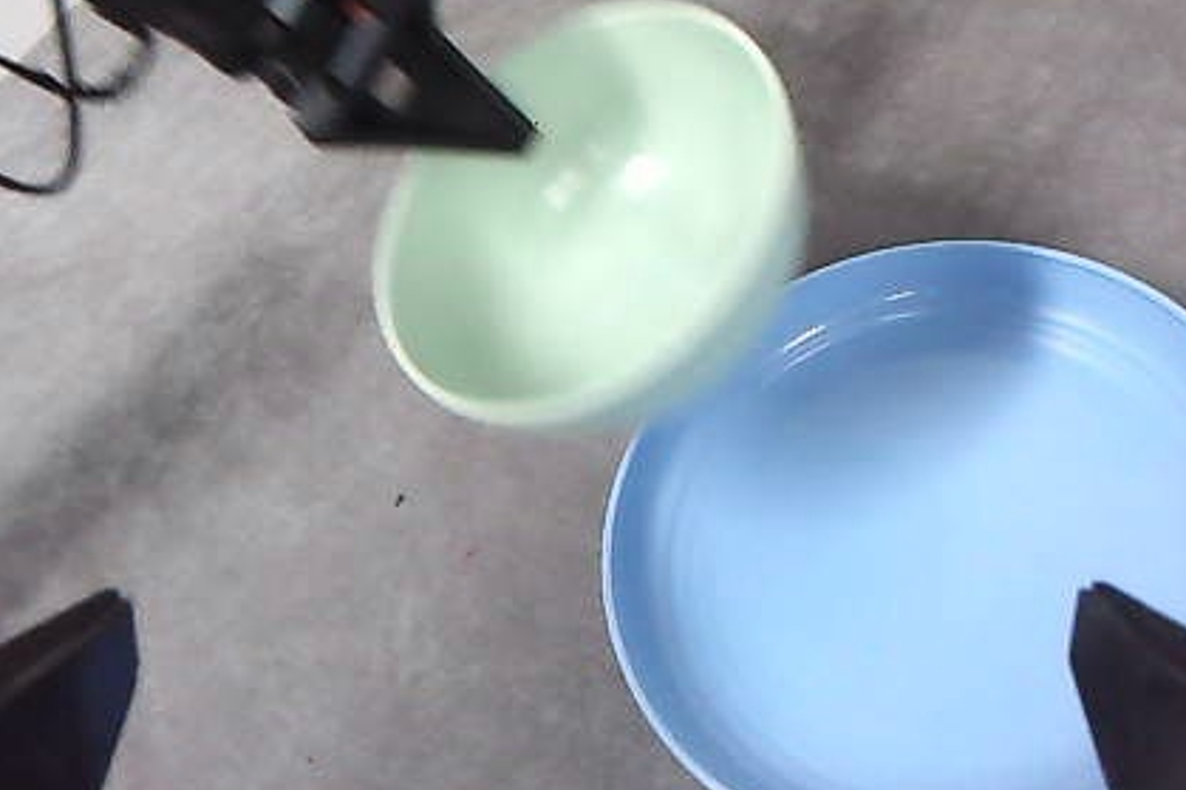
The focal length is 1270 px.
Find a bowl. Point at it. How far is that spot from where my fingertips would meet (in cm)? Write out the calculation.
Where the fingertips would meet: pixel (613, 628), depth ≈ 12.3 cm
Bowl: pixel (587, 213), depth ≈ 44.3 cm
Ahead = object depth - fingertip depth = 44.3 - 12.3 = 32.0 cm
Right of the fingertips ≈ -0.7 cm
Down from the fingertips ≈ -6.7 cm
Straight-line distance = sqrt(ahead^2 + right^2 + down^2) = sqrt(32.0^2 + (-0.7)^2 + (-6.7)^2) = 32.7 cm
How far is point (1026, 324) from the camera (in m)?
0.41
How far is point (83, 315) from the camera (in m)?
0.63
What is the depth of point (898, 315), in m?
0.43
